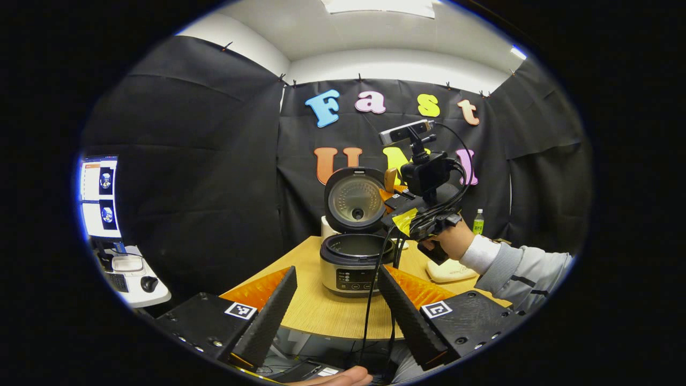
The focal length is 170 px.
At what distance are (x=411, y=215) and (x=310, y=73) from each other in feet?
5.909

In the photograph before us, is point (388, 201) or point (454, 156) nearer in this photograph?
point (388, 201)

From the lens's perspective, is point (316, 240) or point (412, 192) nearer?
point (412, 192)

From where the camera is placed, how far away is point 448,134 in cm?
110.4

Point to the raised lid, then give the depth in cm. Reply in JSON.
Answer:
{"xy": [356, 198], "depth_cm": 58.7}

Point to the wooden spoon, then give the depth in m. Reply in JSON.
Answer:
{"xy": [390, 179], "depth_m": 0.374}

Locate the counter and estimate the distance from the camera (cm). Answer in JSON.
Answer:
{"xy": [316, 311], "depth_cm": 33.7}

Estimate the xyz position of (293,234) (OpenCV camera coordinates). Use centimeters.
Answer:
(-35.3, 33.4, 119.7)

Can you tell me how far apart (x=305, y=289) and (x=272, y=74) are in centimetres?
166.1

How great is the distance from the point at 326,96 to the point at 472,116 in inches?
52.55

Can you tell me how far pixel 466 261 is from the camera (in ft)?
0.713

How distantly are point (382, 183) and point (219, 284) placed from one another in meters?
1.080

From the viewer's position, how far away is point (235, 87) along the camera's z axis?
28.98 inches

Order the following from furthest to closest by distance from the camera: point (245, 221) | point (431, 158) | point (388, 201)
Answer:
point (245, 221) > point (388, 201) > point (431, 158)

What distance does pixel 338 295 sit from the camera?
1.343 ft

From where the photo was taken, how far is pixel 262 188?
1.063 metres

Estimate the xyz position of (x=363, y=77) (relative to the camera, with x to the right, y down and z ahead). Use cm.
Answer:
(20.5, -122.3, 121.9)

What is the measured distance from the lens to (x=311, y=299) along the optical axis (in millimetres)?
394

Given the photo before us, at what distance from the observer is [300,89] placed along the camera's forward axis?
1258 mm

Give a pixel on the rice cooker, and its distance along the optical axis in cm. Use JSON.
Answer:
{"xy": [350, 262], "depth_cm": 39.2}

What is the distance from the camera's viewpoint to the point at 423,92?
1.138m
